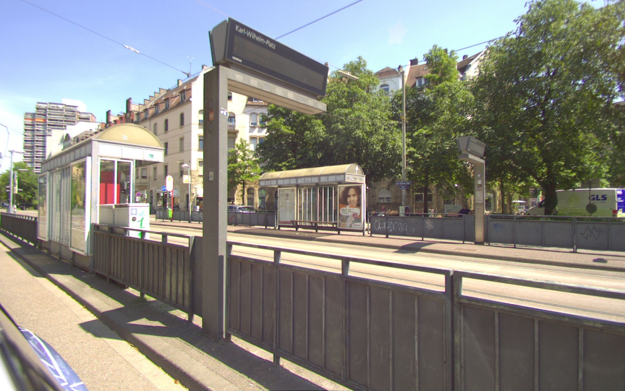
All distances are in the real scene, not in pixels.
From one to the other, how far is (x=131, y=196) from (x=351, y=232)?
903 cm

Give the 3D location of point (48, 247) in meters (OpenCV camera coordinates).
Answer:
(-7.00, 1.40, 8.78)

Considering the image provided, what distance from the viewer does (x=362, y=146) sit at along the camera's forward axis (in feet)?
79.6

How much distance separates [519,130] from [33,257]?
2069 centimetres

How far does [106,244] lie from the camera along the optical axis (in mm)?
5529

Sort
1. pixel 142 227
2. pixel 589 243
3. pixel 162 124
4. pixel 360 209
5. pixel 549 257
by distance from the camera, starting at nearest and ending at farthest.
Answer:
pixel 142 227
pixel 549 257
pixel 589 243
pixel 360 209
pixel 162 124

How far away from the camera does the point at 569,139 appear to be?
16.5 metres

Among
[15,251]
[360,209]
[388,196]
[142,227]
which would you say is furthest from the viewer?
[388,196]

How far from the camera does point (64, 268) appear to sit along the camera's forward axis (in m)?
7.03

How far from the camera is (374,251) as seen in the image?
10.3 meters

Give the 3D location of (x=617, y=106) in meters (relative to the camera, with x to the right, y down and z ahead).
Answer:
(13.44, -3.71, 14.08)

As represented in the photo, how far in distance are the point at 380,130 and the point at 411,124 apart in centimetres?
468

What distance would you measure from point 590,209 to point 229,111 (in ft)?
79.7

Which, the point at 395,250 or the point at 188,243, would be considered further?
the point at 188,243

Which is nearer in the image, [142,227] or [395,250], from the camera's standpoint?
[142,227]

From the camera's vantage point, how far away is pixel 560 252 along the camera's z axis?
875 cm

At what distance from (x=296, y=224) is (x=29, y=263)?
10.2m

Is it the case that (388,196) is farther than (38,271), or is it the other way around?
(388,196)

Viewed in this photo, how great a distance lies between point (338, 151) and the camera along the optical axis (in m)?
25.3

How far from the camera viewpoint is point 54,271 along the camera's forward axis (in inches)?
268

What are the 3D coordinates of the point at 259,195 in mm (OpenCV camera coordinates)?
(-6802, 110, 45834)

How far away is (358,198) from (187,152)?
36647mm

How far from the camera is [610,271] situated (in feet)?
22.6
